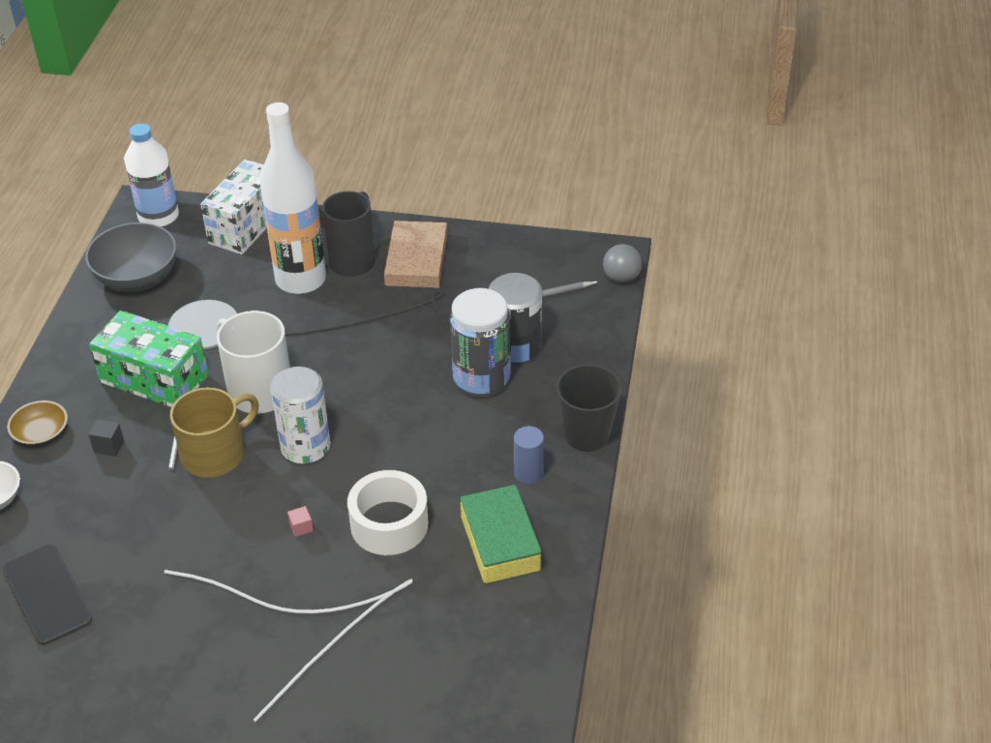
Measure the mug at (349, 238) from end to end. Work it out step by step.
Real span ≈ 12.7 cm
Edges: (344, 191), (354, 276)
Span in the image = √((354 − 344)² + (276 − 191)²) = 86 px
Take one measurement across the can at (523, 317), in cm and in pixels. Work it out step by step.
Real span ≈ 12.3 cm
Edges: (511, 273), (535, 356)
Span in the image = √((535 − 511)² + (356 − 273)²) = 86 px
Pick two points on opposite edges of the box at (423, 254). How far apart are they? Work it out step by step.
Real span ≈ 8.2 cm
Edges: (388, 253), (443, 255)
Span in the image = √((443 − 388)² + (255 − 253)²) = 55 px
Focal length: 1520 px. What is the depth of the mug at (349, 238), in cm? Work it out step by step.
Depth = focal length × real span ÷ span in the image = 1520 × 12.7 ÷ 86 = 224.5 cm
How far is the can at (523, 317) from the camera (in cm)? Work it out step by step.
Depth = focal length × real span ÷ span in the image = 1520 × 12.3 ÷ 86 = 217.4 cm
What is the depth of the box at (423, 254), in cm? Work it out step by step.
Depth = focal length × real span ÷ span in the image = 1520 × 8.2 ÷ 55 = 226.6 cm
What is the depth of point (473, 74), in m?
3.85
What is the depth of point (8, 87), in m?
3.83
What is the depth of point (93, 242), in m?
2.25
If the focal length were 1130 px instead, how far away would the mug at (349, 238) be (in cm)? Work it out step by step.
Depth = focal length × real span ÷ span in the image = 1130 × 12.7 ÷ 86 = 166.9 cm
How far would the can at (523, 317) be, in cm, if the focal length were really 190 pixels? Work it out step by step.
Depth = focal length × real span ÷ span in the image = 190 × 12.3 ÷ 86 = 27.2 cm
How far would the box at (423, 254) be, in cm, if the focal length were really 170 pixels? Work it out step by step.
Depth = focal length × real span ÷ span in the image = 170 × 8.2 ÷ 55 = 25.3 cm
